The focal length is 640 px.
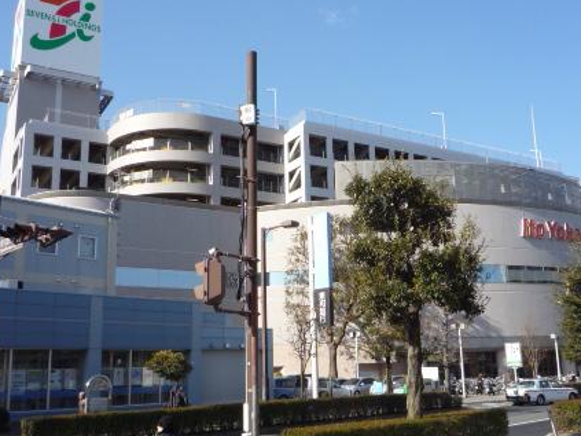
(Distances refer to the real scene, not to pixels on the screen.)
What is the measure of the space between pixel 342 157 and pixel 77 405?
46.5m

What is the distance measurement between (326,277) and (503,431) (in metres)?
7.25

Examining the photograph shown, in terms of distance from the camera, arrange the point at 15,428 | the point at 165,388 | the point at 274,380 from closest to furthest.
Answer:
1. the point at 15,428
2. the point at 165,388
3. the point at 274,380

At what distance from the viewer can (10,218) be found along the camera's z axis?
106 feet

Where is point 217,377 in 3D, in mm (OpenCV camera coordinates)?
(-3963, 8703, 34695)

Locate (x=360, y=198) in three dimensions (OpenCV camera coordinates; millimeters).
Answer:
(1672, -454, 15141)

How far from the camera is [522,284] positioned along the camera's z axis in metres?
55.2

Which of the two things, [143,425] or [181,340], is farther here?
[181,340]

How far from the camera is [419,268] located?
45.3ft

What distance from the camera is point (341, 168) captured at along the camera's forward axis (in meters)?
54.1

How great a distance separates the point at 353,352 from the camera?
5156cm

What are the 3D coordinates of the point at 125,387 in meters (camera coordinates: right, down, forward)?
(-7.92, 8.14, 30.77)

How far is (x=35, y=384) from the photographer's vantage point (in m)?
27.9

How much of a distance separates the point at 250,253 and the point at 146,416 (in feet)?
41.8

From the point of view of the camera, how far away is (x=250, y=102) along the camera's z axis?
11441 millimetres

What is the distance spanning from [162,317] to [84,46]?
47.0 meters

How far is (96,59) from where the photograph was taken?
231ft

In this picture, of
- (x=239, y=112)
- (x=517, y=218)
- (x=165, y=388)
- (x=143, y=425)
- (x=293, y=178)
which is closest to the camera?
(x=239, y=112)

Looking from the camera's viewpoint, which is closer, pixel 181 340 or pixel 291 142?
pixel 181 340

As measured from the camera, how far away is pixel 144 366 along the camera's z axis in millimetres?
31193

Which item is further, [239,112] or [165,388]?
[165,388]

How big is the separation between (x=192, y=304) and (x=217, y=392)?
5.05 metres

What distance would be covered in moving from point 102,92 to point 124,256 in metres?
30.5
